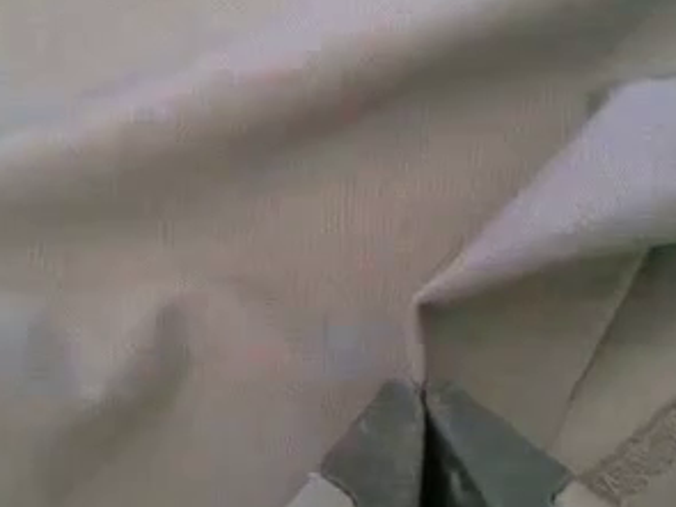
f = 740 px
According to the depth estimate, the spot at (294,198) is 12.0 cm from the camera.
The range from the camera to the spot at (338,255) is 11.7 cm.
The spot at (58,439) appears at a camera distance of 10.8 cm.
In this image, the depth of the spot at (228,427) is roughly 11.2 cm.
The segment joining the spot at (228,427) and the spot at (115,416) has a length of 1.7 cm.
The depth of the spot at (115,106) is 12.3 cm.
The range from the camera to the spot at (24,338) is 11.4 cm.
